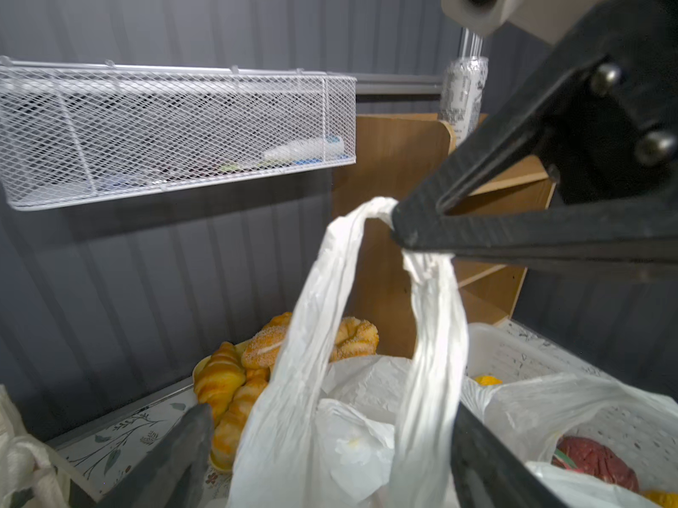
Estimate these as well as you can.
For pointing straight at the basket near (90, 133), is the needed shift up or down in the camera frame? up
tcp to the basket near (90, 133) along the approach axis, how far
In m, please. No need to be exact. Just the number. 0.22
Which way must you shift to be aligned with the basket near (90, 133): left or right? left
